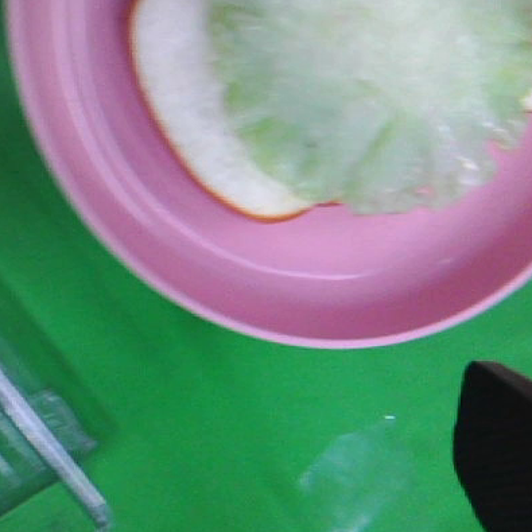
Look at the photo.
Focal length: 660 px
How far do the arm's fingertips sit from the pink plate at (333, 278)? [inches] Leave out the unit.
5.7
